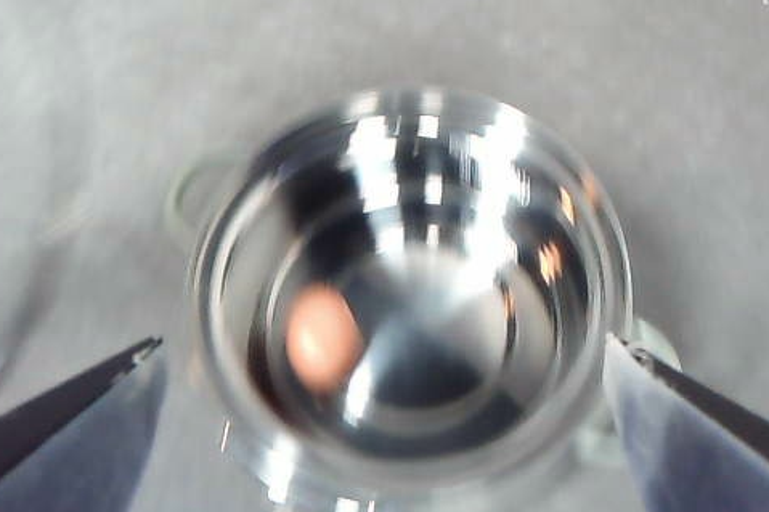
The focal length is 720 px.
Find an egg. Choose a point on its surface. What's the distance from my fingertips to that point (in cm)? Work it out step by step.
Where the fingertips would meet: at (400, 355), depth: about 13.4 cm
Egg: at (323, 334), depth: about 44.0 cm
Forward = object depth - fingertip depth = 44.0 - 13.4 = 30.6 cm
Right of the fingertips: about -4.7 cm
Down from the fingertips: about 4.7 cm
Straight-line distance = sqrt(forward^2 + right^2 + down^2) = sqrt(30.6^2 + (-4.7)^2 + 4.7^2) = 31.3 cm
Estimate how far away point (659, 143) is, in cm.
54.8
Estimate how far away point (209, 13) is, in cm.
63.2
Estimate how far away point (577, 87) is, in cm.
57.4
